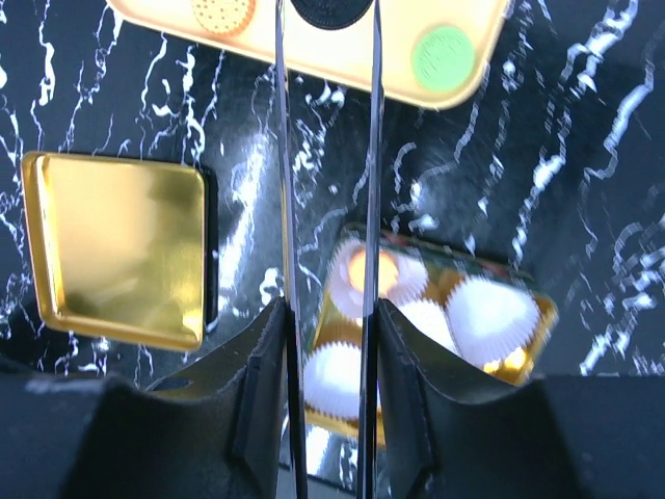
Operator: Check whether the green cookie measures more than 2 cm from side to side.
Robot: Yes.
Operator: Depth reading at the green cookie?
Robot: 29.8 cm.
